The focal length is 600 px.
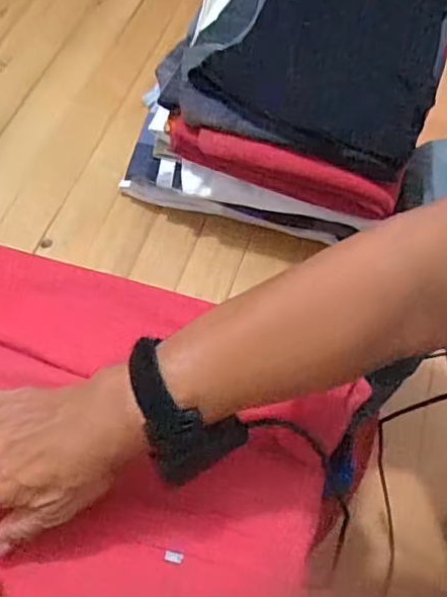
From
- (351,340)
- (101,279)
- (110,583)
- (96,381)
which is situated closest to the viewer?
(351,340)

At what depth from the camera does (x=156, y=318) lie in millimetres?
558

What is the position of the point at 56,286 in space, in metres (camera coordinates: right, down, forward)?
(-0.159, -0.011, 0.570)

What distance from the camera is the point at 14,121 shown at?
0.812 m

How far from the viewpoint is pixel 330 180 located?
0.529 metres

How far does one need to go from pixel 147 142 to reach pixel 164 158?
0.027 m

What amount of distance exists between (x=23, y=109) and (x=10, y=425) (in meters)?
0.541

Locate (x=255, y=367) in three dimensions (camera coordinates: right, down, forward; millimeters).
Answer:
(19, 42, 361)

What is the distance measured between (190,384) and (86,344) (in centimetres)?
20.8

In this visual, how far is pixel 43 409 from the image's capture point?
16.28 inches

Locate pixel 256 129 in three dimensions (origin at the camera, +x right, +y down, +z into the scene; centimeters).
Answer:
(2.8, -14.6, 52.5)

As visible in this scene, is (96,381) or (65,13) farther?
(65,13)

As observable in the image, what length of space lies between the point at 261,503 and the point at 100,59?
665 mm

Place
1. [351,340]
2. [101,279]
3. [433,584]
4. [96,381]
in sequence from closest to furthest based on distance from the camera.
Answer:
[351,340] < [96,381] < [101,279] < [433,584]

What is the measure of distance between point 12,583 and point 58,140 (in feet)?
1.953

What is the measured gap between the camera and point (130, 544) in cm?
45.4

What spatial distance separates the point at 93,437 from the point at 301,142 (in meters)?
0.304

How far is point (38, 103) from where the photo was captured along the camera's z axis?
32.39 inches

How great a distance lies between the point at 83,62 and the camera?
33.48 inches

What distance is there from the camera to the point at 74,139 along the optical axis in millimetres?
848

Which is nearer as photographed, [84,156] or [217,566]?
[217,566]

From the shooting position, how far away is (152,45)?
2.877 feet

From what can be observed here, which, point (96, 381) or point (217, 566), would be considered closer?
point (96, 381)
